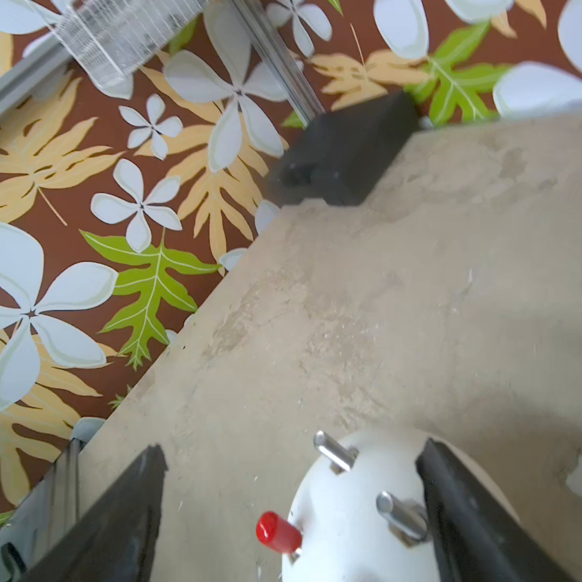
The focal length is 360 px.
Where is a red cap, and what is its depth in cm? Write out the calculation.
Position in the image: (280, 536)
Edges: (258, 521), (297, 548)
Span in the image = √((297 - 258)² + (548 - 521)²) = 47 px
Actual span ≈ 2.1 cm
Depth = focal length · actual span / span in the image = 360 · 2.1 / 47 = 16.1 cm
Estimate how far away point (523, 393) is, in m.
0.246
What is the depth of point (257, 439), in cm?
36.9
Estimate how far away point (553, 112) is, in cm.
40.8
